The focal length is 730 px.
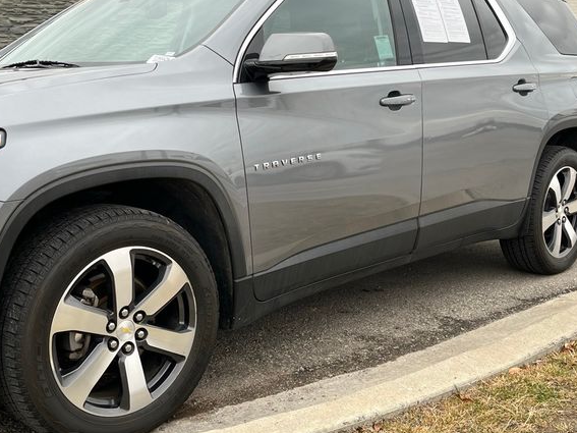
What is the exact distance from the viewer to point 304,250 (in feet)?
9.82

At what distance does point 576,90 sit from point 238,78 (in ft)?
8.56

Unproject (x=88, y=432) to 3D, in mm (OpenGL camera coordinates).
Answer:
(-651, -701, -2372)

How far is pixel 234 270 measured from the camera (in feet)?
9.09

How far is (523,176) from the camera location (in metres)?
4.07

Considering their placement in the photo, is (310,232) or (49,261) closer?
(49,261)

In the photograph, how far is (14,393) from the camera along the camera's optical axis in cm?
224

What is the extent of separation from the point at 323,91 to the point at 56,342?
142 centimetres

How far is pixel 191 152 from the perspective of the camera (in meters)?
2.53

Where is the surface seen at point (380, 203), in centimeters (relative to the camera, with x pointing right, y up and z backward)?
(40, 6, -322)

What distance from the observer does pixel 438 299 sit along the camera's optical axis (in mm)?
4262

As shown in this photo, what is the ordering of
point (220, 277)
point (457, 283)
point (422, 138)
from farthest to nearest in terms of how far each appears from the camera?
1. point (457, 283)
2. point (422, 138)
3. point (220, 277)

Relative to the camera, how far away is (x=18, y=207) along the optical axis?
213 cm

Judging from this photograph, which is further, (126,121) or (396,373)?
(396,373)

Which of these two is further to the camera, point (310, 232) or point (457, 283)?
point (457, 283)

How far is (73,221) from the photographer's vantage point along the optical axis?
2.32m

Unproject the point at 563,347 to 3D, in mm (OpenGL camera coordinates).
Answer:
(1178, -563, -3111)

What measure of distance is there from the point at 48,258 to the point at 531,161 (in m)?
2.85

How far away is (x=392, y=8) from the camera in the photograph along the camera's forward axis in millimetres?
3450

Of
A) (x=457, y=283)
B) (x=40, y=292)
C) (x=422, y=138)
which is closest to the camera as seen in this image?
(x=40, y=292)

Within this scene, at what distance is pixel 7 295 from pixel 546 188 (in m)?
3.17

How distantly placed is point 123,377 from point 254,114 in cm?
106

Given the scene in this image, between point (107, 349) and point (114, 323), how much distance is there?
9 cm
